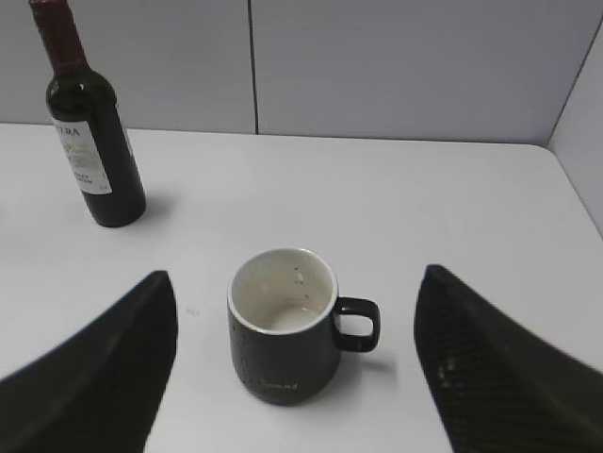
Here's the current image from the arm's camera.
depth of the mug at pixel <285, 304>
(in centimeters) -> ~39.3 cm
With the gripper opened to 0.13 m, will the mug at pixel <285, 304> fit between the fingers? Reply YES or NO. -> YES
